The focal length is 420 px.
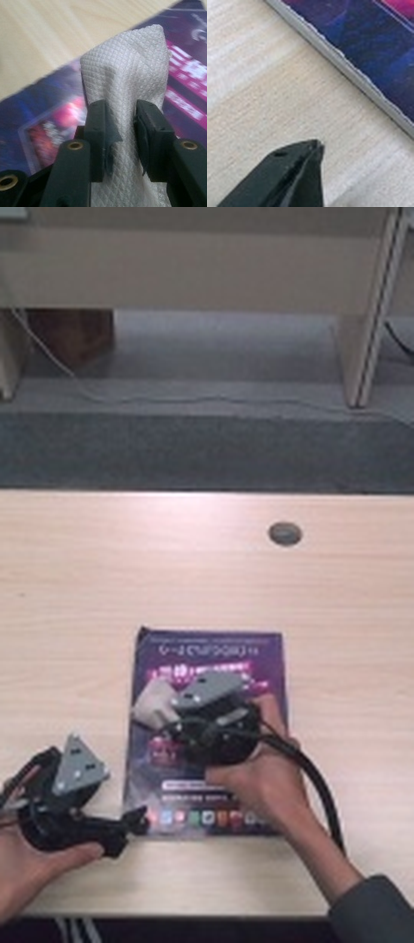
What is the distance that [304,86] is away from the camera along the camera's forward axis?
13.7 centimetres

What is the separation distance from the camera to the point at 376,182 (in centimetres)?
11.4

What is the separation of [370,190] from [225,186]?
0.132 ft

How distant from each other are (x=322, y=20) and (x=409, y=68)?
0.109 feet

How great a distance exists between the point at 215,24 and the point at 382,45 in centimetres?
6.1

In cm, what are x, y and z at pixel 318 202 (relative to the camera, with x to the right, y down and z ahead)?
(0.2, 2.1, 9.2)

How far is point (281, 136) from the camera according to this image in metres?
0.129

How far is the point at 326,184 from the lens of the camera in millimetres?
118

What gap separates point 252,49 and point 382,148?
0.186ft

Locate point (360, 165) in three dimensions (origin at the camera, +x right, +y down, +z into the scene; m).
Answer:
(0.014, 0.017, 0.118)

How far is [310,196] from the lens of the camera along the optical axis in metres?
0.088

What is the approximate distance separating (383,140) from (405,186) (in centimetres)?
1.6

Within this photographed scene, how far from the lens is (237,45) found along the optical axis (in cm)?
15.1

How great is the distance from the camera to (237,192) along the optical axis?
0.076 m

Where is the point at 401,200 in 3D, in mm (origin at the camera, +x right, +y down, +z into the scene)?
(24, 26, 110)

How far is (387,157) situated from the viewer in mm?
117

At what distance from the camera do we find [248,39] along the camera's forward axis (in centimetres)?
15.2

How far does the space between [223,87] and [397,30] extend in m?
0.057
